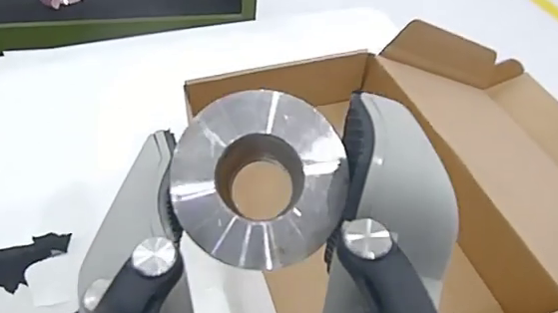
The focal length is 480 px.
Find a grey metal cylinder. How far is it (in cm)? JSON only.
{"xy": [242, 130], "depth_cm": 11.2}
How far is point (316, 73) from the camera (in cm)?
51.4
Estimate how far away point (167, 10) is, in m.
1.013
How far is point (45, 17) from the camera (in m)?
0.980
